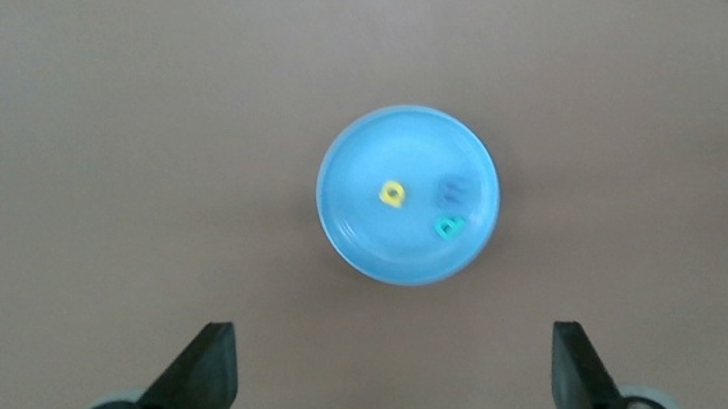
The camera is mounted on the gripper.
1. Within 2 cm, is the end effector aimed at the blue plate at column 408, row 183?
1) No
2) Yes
1
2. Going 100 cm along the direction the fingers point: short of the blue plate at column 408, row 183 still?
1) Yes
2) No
2
